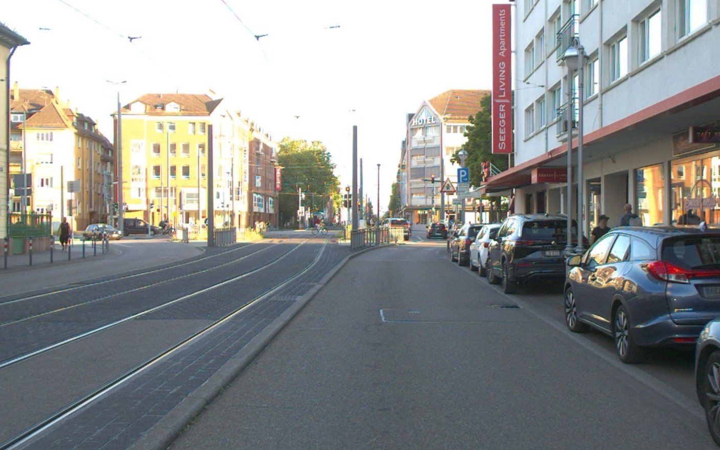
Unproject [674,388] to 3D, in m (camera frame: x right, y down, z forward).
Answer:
(2.93, 1.45, 7.52)

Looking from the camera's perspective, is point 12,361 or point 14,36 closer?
point 12,361

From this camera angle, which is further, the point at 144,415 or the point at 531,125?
the point at 531,125

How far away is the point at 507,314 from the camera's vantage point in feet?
44.9

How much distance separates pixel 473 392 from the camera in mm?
7409

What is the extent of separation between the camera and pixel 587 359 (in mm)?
9288

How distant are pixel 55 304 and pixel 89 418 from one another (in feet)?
30.9

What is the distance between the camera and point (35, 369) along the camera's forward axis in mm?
8338

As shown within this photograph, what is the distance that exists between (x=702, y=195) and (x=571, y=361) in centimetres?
1021

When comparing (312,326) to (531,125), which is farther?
(531,125)

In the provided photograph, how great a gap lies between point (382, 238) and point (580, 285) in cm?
3811

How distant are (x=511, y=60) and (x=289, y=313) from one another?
3256 cm

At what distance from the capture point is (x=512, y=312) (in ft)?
46.2

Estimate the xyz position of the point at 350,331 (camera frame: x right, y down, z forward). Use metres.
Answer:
(-0.12, 1.43, 11.62)

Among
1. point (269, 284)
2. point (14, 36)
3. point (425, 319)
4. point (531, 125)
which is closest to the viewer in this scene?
point (425, 319)

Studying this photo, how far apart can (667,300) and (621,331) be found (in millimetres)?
1251

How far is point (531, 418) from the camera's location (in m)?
6.53

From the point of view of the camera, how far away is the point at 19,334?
434 inches

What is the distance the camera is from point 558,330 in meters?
11.9

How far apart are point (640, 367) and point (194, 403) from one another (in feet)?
15.5

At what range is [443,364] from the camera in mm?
8962

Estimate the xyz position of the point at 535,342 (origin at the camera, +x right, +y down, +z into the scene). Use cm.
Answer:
(230, 147, 1071)

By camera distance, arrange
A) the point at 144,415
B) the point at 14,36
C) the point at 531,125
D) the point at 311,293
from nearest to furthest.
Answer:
the point at 144,415 < the point at 311,293 < the point at 14,36 < the point at 531,125
